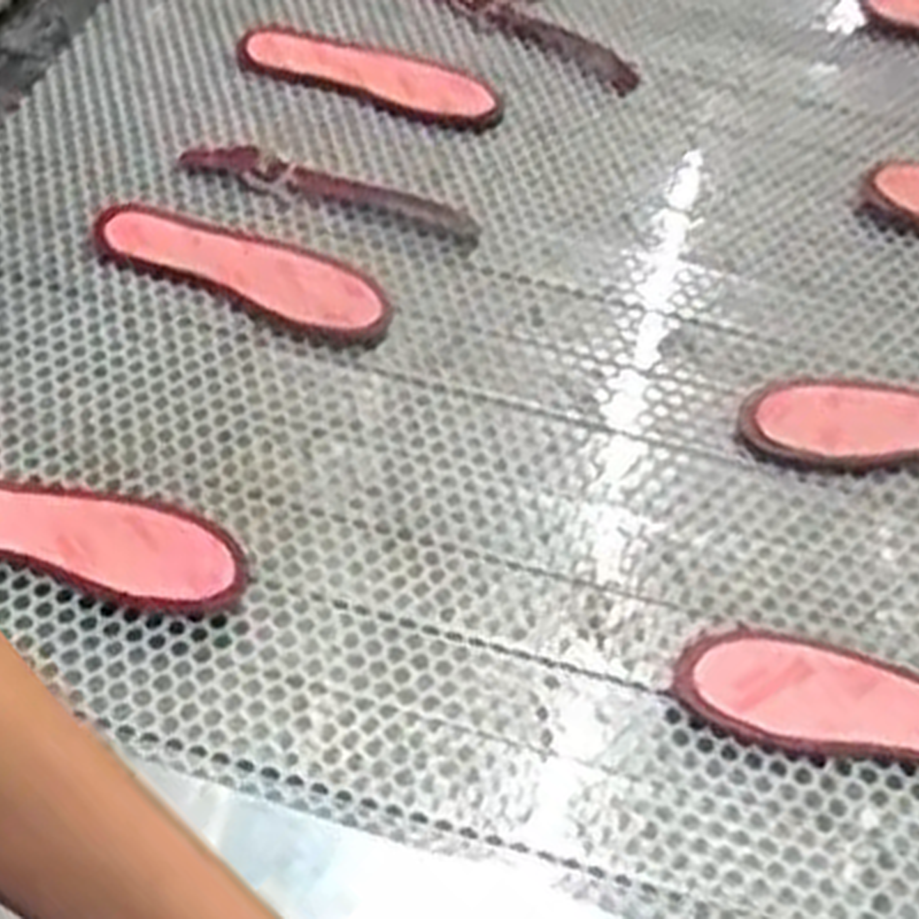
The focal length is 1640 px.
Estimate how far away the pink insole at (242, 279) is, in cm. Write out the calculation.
Opposite edges: (95, 221), (390, 320)
Real size ≈ 22.2 cm
Apparent size = √((390 - 95)² + (320 - 221)²) = 311 px
Distance = focal length · real size / apparent size = 1640 · 22.2 / 311 = 117.1 cm
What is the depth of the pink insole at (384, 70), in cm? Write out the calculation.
Opposite edges: (240, 40), (501, 111)
Real size ≈ 22.2 cm
Apparent size = √((501 - 240)² + (111 - 40)²) = 270 px
Distance = focal length · real size / apparent size = 1640 · 22.2 / 270 = 134.8 cm
